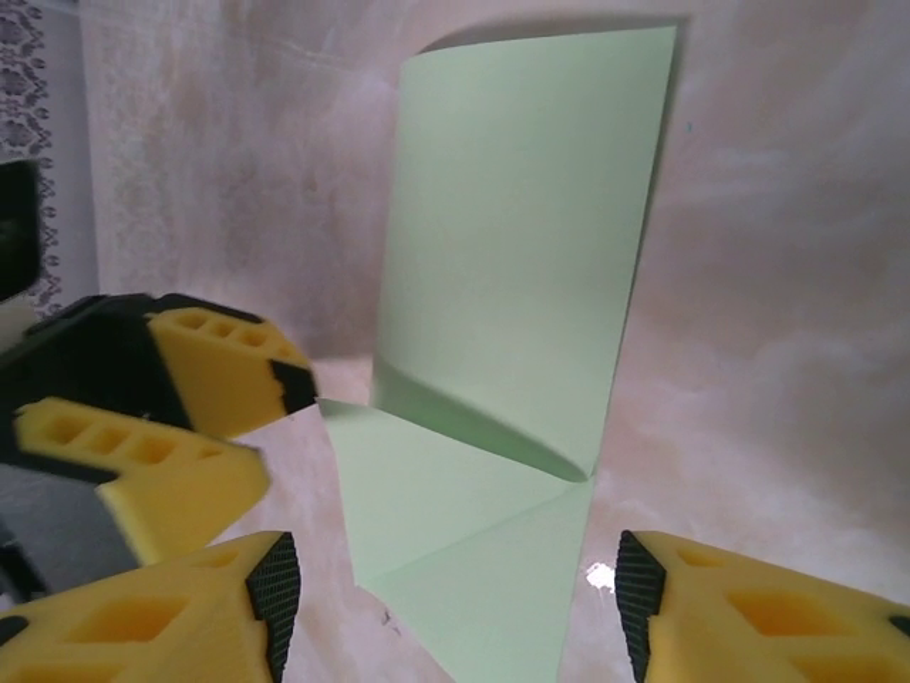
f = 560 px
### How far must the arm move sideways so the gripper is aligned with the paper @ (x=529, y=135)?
2.0 cm to the right

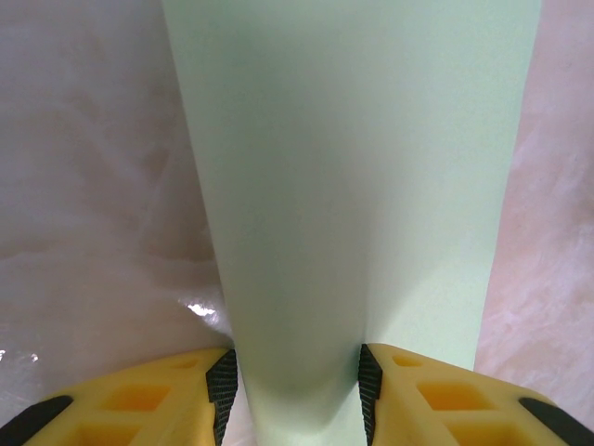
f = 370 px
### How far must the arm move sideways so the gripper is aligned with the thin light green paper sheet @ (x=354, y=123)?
1.3 cm to the right

